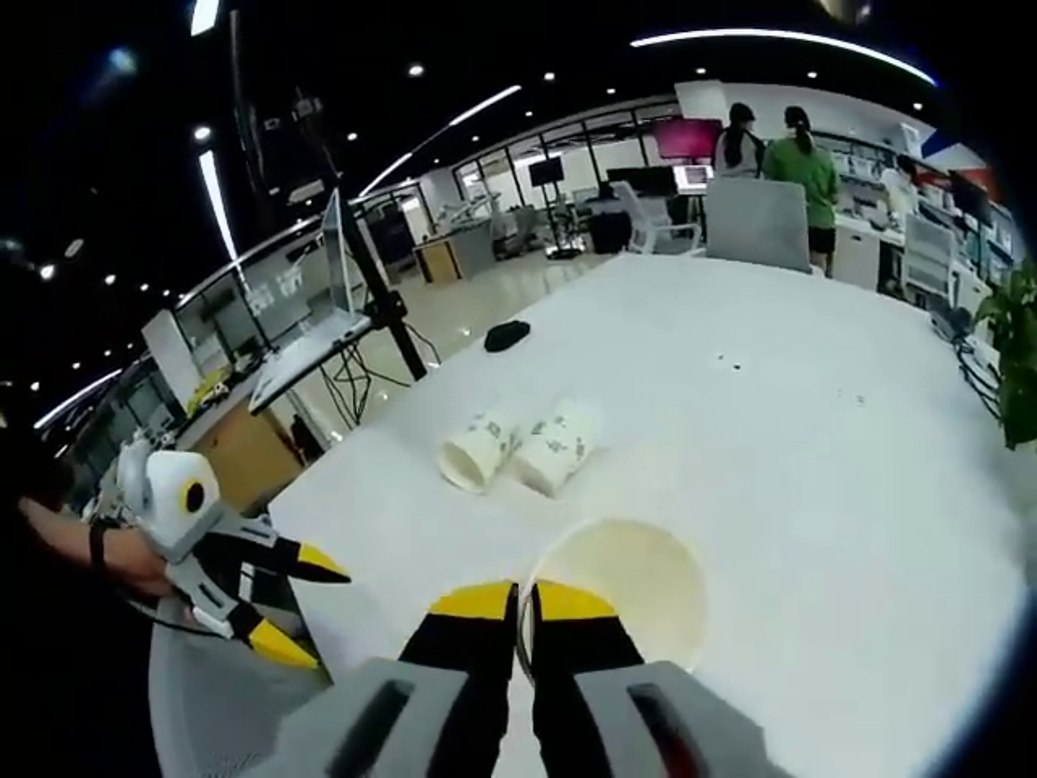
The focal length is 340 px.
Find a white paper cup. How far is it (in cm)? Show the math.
Pixel: (559, 444)
Edges: (533, 427), (581, 466)
Span in pixels = √((581 − 533)² + (466 − 427)²) = 62 px
Physical span ≈ 6.0 cm
Distance = focal length × physical span ÷ span in pixels = 340 × 6.0 ÷ 62 = 32.9 cm
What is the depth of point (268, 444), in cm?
144.7
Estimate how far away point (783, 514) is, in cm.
23.3
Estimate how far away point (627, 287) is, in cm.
74.3
